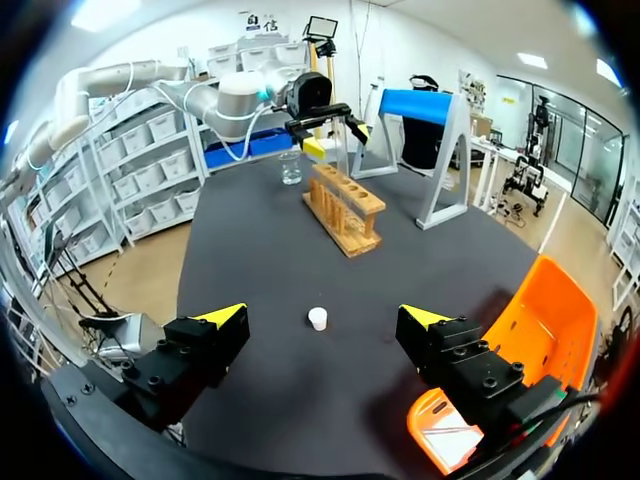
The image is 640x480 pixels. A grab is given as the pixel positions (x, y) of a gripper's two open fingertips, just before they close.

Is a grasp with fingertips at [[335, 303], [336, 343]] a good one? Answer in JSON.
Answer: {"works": false, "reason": "slips"}

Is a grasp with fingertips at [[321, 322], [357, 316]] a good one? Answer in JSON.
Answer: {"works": false, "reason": "finger_hits_object"}

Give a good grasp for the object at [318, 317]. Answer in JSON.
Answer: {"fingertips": [[303, 323], [336, 322]]}

